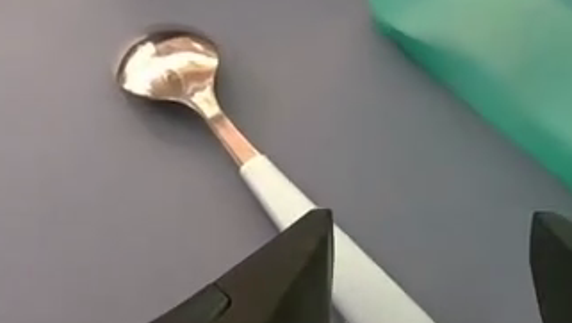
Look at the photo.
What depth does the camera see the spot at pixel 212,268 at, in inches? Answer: Somewhere near 5.9 in.
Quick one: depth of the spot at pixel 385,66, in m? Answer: Looks like 0.180 m.
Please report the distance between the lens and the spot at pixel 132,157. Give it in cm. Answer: Approximately 16.9 cm.
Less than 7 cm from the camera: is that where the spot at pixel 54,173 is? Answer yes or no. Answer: no
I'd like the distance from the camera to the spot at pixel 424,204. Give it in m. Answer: Maybe 0.154 m.
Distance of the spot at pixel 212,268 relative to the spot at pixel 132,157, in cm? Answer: I get 4.1 cm.
